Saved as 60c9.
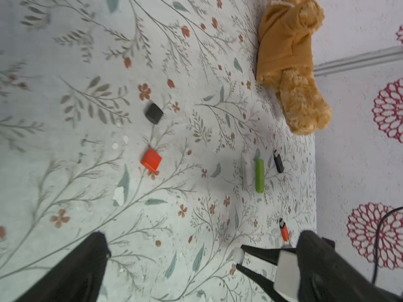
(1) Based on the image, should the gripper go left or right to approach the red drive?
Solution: right
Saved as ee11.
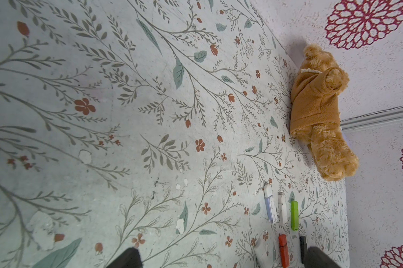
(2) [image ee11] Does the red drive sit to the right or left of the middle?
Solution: right
